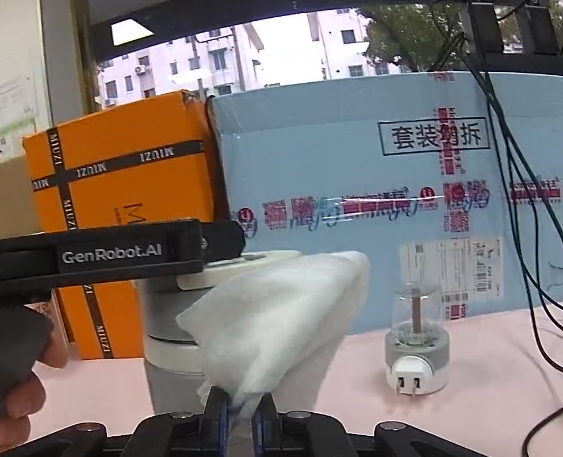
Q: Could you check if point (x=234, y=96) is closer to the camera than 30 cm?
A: no
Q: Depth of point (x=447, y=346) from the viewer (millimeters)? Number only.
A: 334
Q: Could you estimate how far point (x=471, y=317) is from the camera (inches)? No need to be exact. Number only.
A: 19
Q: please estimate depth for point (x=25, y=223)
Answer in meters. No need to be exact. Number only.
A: 0.54
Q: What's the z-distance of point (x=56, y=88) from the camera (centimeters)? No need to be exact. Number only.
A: 187
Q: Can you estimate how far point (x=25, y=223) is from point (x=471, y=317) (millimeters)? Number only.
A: 608
